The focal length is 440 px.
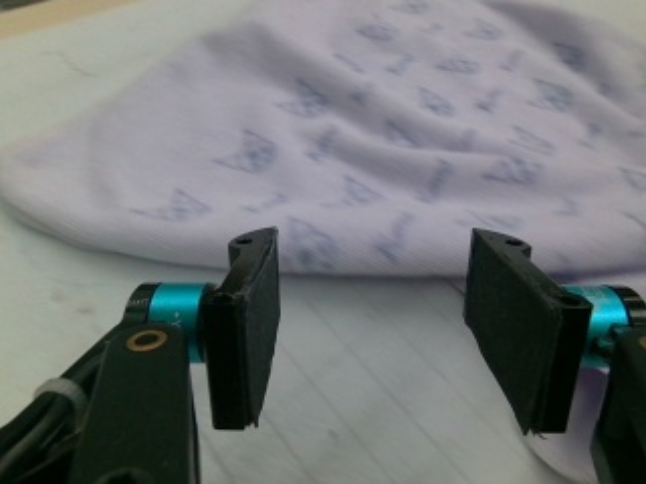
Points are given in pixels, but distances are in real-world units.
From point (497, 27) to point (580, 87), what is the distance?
8.2 cm

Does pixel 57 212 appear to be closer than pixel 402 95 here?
Yes

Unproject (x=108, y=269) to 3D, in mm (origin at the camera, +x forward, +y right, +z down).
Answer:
(183, -89, 11)

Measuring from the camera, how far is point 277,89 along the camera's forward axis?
0.848 ft

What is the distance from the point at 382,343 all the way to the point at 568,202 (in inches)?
4.82

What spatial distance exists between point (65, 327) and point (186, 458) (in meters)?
0.14

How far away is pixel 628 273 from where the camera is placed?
0.19 meters

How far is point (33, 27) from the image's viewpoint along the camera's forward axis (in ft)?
0.95

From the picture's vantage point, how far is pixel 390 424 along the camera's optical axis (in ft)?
0.50

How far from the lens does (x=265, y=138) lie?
0.763 ft

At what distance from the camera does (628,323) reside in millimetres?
74

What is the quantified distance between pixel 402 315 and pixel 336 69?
6.40 inches

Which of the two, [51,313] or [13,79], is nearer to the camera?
[51,313]

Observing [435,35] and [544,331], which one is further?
[435,35]

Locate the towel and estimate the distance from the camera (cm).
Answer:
[426, 130], 24.0 cm

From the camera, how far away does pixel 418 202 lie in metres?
0.21

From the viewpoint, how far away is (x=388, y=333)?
172 millimetres

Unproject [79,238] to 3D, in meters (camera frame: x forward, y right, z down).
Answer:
(0.191, -0.105, -0.001)
